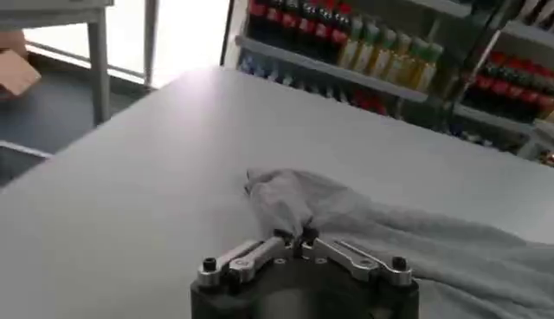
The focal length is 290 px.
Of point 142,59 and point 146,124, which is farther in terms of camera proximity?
point 142,59

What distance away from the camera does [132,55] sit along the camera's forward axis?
1944 mm

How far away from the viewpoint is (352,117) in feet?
1.732

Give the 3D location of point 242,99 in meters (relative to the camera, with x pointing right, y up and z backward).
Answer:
(-0.056, 0.103, -0.460)

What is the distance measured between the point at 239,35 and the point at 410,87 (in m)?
0.797

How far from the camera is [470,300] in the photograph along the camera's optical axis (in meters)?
0.212

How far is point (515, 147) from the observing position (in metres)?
1.482

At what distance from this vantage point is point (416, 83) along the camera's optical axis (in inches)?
49.95

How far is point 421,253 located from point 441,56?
1268 mm

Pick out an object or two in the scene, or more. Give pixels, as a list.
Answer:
- grey shirt (363, 217)

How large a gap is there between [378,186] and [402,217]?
7.2 cm

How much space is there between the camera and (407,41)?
1.204 meters

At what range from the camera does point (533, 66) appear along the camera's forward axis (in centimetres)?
130.0

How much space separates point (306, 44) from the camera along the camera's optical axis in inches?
49.04

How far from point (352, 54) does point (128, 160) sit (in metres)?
1.173

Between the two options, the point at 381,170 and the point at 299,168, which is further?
the point at 381,170

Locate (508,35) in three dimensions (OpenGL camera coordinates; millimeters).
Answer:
(1147, 632, -1410)

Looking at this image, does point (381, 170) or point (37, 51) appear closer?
point (381, 170)
